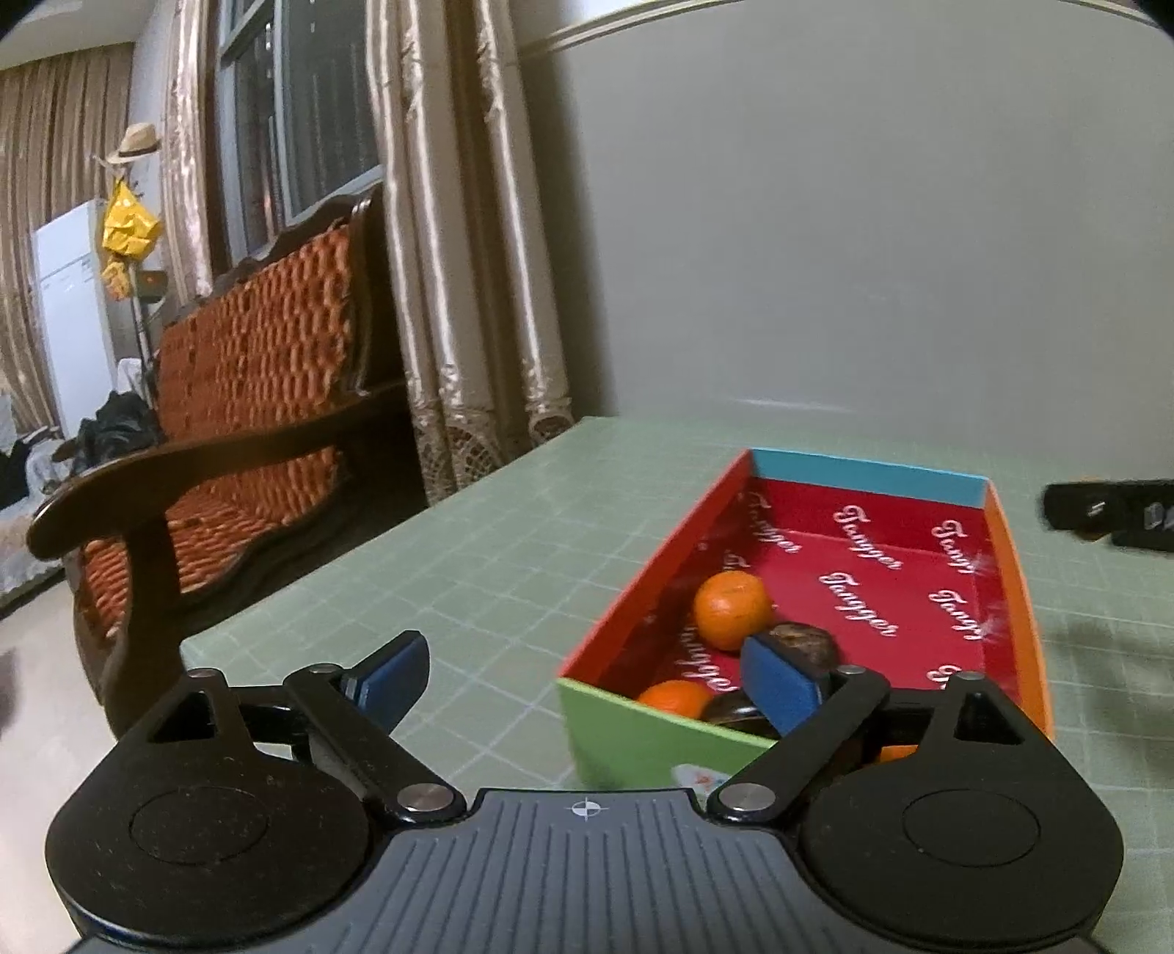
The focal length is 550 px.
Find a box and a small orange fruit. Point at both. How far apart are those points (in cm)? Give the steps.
Box: at (894, 558), depth ≈ 31.6 cm
Small orange fruit: at (731, 604), depth ≈ 24.9 cm
Gap in the image plane ≈ 13.2 cm
Depth gap = 31.6 - 24.9 = 6.7 cm
Distance = √(gap in the image plane² + depth gap²) = √(13.2² + 6.7²) = 14.8 cm
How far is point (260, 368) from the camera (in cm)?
96.3
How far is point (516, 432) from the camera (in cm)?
77.2
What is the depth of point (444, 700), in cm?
25.3
